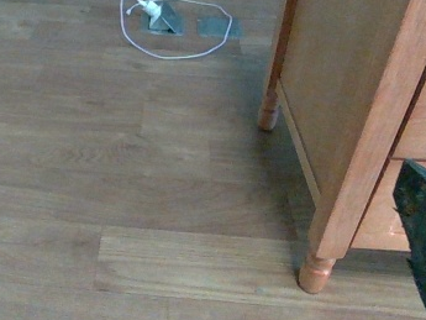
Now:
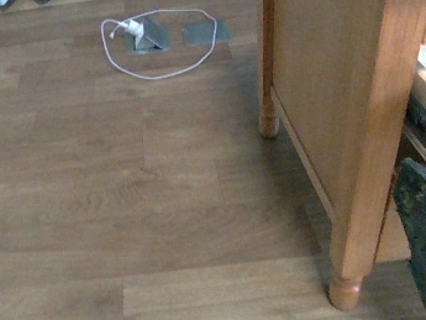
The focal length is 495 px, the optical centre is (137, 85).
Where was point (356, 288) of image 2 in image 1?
[326, 271]
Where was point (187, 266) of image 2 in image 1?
[166, 228]
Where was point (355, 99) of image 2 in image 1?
[367, 75]
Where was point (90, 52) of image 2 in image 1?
[105, 23]
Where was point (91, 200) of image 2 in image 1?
[84, 154]
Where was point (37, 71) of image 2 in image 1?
[50, 29]
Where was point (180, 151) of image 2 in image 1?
[177, 126]
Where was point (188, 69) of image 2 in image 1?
[197, 56]
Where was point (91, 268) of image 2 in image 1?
[74, 213]
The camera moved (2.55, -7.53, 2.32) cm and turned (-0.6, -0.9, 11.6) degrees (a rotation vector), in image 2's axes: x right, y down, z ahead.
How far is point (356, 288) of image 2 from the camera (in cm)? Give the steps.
Same point in image 1: (326, 271)
Lens distortion: small
Corrected for the turn = (326, 271) rotated by (0.6, 0.9, -11.6) degrees = (367, 224)
Parallax in y = 224 - 288 = -64 px
Pixels from centre = 224 - 85 = 139 px
Depth = (focal length * move down - pixels from centre * move ahead) / parallax = (495 * (-7.53) - 139 * 2.32) / (-64) = (-3727.35 - 322.48) / (-64) = -4049.83 / (-64) = 63.3 cm
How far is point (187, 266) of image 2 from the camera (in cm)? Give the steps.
Same point in image 1: (166, 228)
Lens distortion: small
Corrected for the turn = (166, 228) rotated by (0.6, 0.9, -11.6) degrees = (201, 213)
Parallax in y = 213 - 266 = -53 px
Pixels from centre = 213 - 85 = 128 px
Depth = (focal length * move down - pixels from centre * move ahead) / parallax = (495 * (-7.53) - 128 * 2.32) / (-53) = (-3727.35 - 296.96) / (-53) = -4024.31 / (-53) = 75.9 cm
